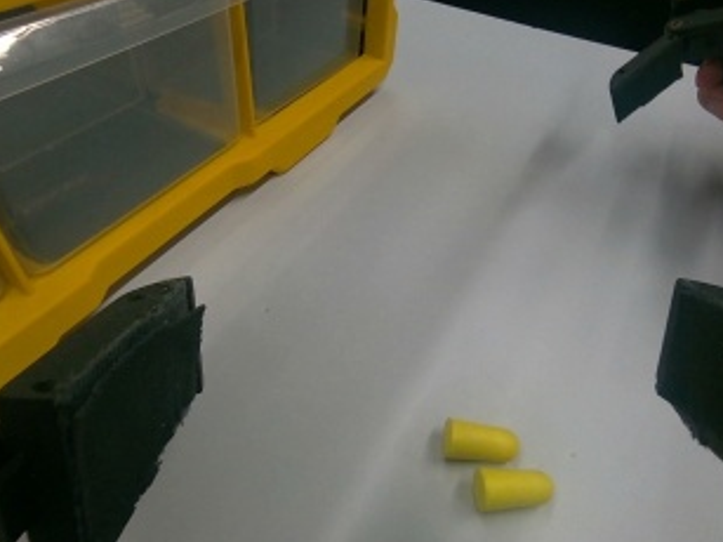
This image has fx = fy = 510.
Quick one: depth of the organizer located at [121, 161] (centimetres)? No need to be exact. Return JSON.
Answer: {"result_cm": 19}
Can the camera see the earplugs right now? Return JSON.
Answer: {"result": true}
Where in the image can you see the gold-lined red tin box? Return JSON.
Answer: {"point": null}
Relative to the camera, is point [648, 390] nearer than point [255, 472]? Return JSON.
Answer: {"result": false}
Distance of point [17, 333] from the lens (centimetres)? No need to be exact. Return JSON.
Answer: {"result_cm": 17}
